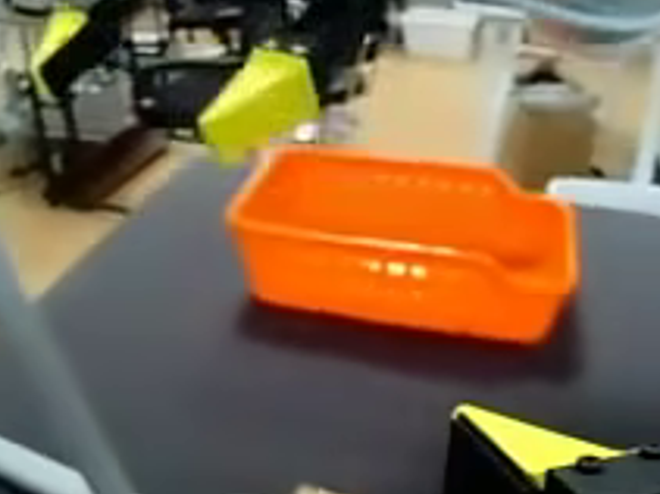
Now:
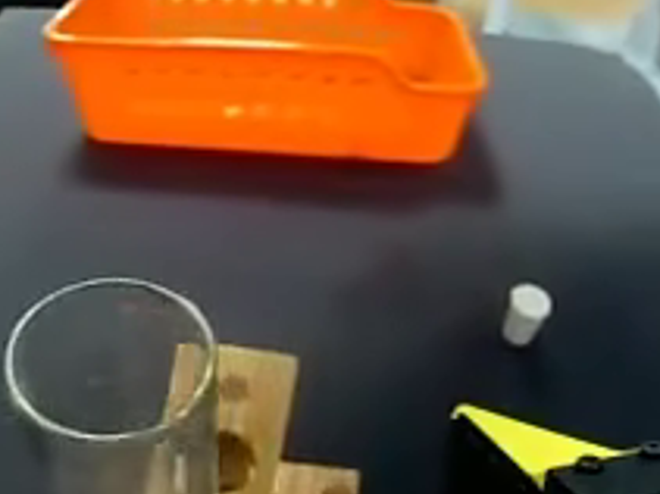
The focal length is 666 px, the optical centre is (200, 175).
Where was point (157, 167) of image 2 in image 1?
[307, 327]
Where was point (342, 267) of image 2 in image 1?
[434, 426]
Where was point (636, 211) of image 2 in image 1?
out of view
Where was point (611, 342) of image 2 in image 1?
out of view
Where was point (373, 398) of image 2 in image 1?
out of view
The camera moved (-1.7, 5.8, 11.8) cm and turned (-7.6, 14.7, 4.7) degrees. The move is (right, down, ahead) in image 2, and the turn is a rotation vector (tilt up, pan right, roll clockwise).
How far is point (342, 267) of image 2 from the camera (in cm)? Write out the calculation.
Same point in image 1: (434, 426)
Lens distortion: too large to triangulate
Depth ≈ 36.5 cm
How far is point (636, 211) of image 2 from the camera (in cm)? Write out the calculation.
Same point in image 1: out of view, so can't triangulate
Depth ≈ 39.1 cm
